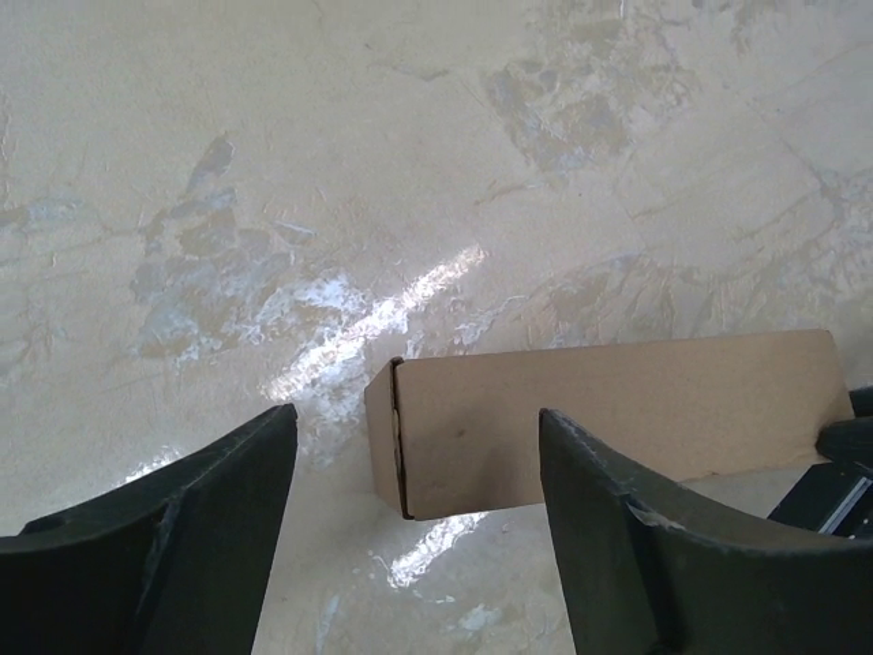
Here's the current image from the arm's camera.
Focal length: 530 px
remaining fingertip advance to the plain brown cardboard paper box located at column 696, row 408 (meters)? Just the number.
0.025
Do we move right or left to line up with the plain brown cardboard paper box?
right
